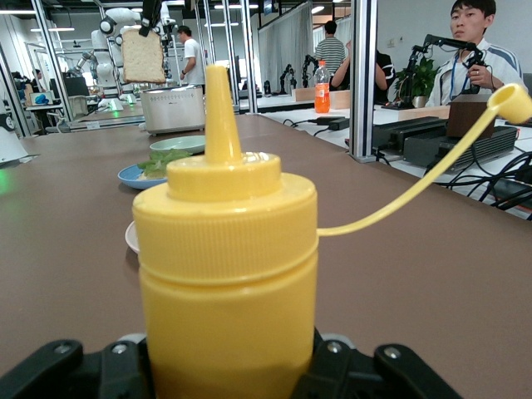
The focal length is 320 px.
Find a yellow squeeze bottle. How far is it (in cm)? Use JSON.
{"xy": [228, 236], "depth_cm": 8.0}
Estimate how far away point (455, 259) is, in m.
0.35
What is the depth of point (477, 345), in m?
0.24
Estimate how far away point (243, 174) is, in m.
0.09
